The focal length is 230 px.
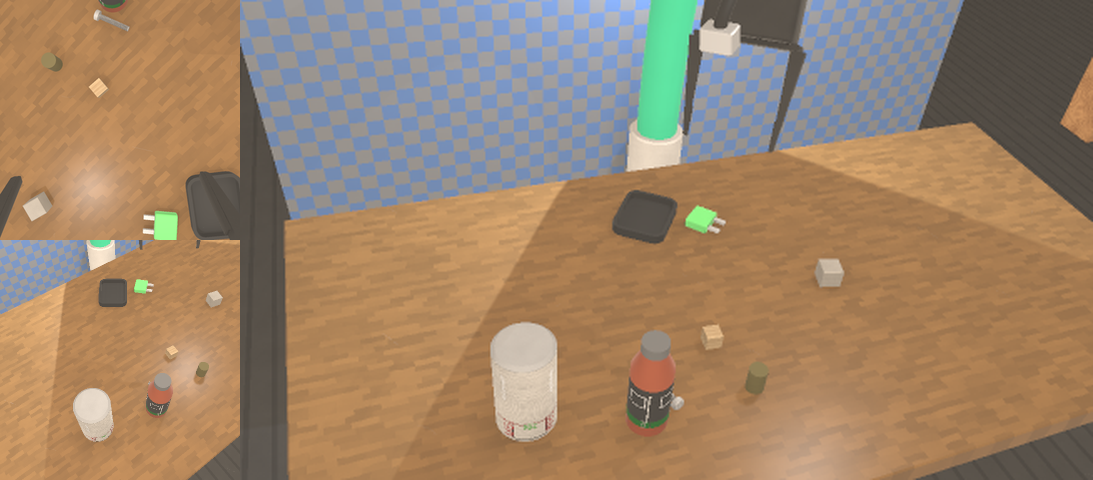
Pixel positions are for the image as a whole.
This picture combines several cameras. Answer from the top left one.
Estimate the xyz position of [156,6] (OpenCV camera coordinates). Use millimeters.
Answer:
(55, -172, 356)

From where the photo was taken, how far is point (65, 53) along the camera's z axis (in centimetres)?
36.8

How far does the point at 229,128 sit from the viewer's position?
1.172 ft

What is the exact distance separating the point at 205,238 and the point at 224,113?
0.623 feet

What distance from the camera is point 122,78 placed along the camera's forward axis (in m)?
0.36

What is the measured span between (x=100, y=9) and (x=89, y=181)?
0.27 m

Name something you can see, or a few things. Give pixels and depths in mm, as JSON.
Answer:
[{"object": "plug", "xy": [162, 225], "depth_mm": 355}, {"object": "tray", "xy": [203, 209], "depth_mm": 362}, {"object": "bolt", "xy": [109, 20], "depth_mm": 351}, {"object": "cube", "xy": [99, 88], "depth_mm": 346}, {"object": "cylinder", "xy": [51, 61], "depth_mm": 338}]

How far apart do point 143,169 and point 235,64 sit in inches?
8.24

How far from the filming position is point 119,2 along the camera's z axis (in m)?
0.34

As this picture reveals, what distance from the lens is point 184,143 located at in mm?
363

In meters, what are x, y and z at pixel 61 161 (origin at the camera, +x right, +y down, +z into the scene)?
(-0.095, 0.067, 0.376)

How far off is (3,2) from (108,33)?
0.18 metres

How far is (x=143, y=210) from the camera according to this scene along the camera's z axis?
14.62 inches

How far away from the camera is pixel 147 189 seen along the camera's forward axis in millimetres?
369

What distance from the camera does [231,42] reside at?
35.2 cm
